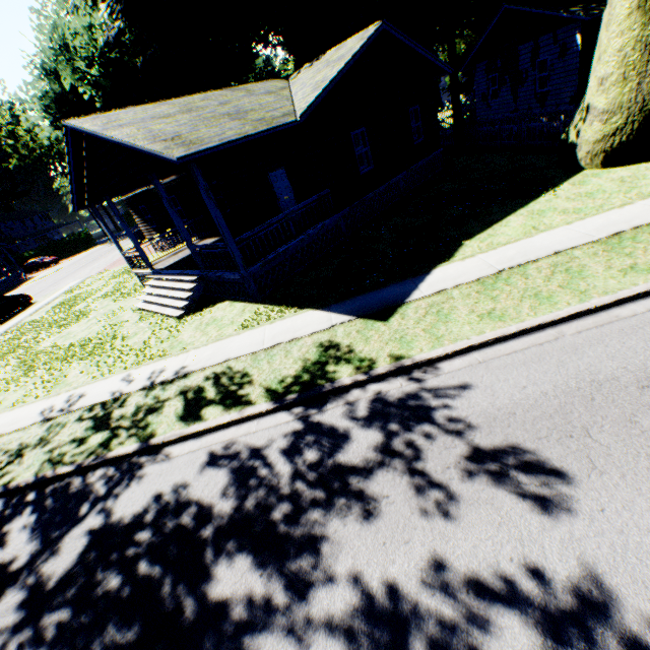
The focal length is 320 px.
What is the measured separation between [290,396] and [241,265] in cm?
544

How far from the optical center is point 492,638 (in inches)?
107

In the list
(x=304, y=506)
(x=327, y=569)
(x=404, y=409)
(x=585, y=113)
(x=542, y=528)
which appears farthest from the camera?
(x=585, y=113)

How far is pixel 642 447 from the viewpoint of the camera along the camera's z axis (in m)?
3.57

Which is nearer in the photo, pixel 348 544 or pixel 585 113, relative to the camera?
pixel 348 544

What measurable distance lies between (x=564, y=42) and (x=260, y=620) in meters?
24.8

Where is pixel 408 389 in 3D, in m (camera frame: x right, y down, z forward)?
(1.39, 1.07, 5.39)

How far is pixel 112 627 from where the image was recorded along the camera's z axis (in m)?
3.74

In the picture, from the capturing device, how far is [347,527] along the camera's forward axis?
384cm

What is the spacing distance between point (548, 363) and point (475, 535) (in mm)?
2898

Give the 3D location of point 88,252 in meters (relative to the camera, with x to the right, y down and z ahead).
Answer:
(-33.99, -10.45, 46.78)

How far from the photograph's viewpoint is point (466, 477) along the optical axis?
3.89 metres

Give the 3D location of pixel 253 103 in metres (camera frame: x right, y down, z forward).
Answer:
(-2.63, -8.15, 11.94)

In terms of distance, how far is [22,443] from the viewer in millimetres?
7617

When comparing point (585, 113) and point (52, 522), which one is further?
point (585, 113)

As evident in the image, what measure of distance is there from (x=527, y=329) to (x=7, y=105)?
331 ft

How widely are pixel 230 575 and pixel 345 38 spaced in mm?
33136

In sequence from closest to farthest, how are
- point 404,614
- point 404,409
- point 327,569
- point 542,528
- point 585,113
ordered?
point 404,614, point 542,528, point 327,569, point 404,409, point 585,113

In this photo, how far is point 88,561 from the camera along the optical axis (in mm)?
4559

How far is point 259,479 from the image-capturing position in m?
4.81

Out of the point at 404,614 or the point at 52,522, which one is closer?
the point at 404,614

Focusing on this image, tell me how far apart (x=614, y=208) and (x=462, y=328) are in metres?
5.91

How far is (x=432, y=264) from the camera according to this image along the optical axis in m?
8.95
